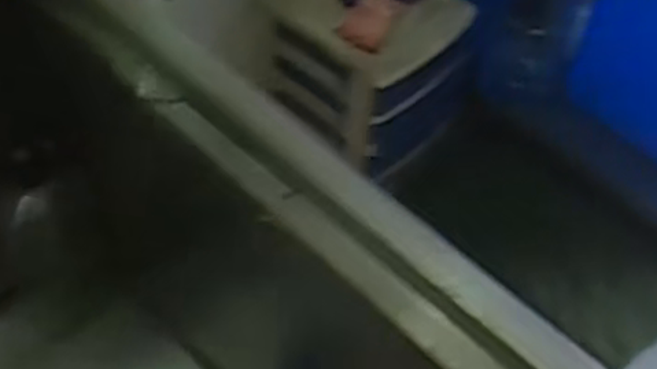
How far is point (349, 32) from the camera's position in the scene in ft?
2.617

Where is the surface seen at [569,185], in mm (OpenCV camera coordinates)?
(232, 1, 868)

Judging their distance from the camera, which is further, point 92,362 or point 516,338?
point 92,362

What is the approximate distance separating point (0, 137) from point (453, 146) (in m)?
0.426

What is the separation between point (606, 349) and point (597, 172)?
183 millimetres

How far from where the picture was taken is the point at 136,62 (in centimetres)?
67.8

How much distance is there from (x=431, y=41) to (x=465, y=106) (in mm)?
140

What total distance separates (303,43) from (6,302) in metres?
0.409

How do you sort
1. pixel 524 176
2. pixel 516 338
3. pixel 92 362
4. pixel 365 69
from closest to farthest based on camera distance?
pixel 516 338 < pixel 365 69 < pixel 524 176 < pixel 92 362

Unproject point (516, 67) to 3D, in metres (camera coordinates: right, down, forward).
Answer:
(0.189, -0.117, 0.906)

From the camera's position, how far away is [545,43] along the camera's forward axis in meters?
0.904

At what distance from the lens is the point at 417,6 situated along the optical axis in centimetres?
81.1

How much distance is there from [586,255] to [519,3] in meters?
0.250

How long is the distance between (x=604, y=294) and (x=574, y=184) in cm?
11.8

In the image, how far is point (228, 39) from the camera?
0.838 metres

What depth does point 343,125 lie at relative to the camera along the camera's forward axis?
842 millimetres

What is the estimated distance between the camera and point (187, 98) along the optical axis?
641 millimetres

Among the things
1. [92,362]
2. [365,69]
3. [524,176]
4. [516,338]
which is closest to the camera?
[516,338]

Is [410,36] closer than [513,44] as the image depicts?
Yes

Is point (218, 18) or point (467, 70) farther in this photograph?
point (467, 70)

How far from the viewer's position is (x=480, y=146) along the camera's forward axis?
89.7cm

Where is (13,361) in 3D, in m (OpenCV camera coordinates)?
(-0.324, 0.182, 0.951)

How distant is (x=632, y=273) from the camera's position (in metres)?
0.826
